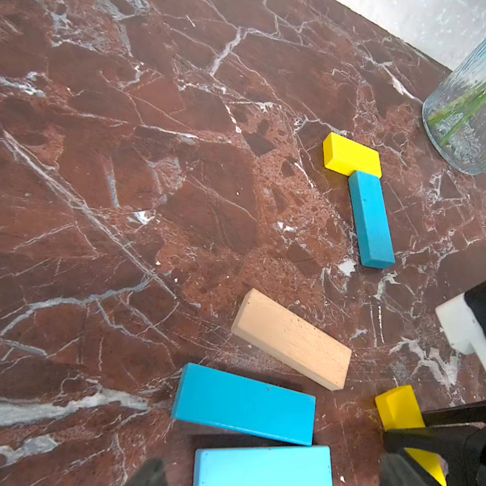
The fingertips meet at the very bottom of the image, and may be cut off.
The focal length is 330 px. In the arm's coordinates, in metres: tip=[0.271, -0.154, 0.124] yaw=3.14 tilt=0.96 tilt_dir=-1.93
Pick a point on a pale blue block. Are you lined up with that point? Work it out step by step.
Pale blue block: pixel (241, 477)
Where the gripper would land, going straight down: (183, 456)
Offset right in the image ≈ 0.030 m
Offset up in the image ≈ -0.010 m
Image right, in the arm's axes = (cos(yaw), sin(yaw)) = (cos(3.14), sin(3.14)) = (-1.000, 0.002)
Image up, in the arm's axes = (-sin(yaw), cos(yaw)) = (-0.002, -1.000)
Move = offset right · image right + offset up · image up = 0.030 · (-1.000, 0.002) + (-0.010) · (-0.002, -1.000) = (-0.030, 0.010) m
Target = tip + move = (0.271, -0.154) + (-0.030, 0.010) = (0.241, -0.144) m
Length of the move = √((-0.030)² + 0.010²) = 0.032 m
Lined up (within 0.02 m)? 0.032 ≥ 0.02, so no
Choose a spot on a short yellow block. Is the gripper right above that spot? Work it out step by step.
Short yellow block: pixel (348, 156)
Where the gripper would land, going straight down: (183, 456)
Offset right in the image ≈ 0.129 m
Offset up in the image ≈ 0.245 m
Image right, in the arm's axes = (cos(yaw), sin(yaw)) = (cos(3.14), sin(3.14)) = (-1.000, 0.002)
Image up, in the arm's axes = (-sin(yaw), cos(yaw)) = (-0.002, -1.000)
Move = offset right · image right + offset up · image up = 0.129 · (-1.000, 0.002) + 0.245 · (-0.002, -1.000) = (-0.129, -0.245) m
Target = tip + move = (0.271, -0.154) + (-0.129, -0.245) = (0.142, -0.399) m
Length of the move = √((-0.129)² + (-0.245)²) = 0.277 m
Lined up (within 0.02 m)? 0.277 ≥ 0.02, so no
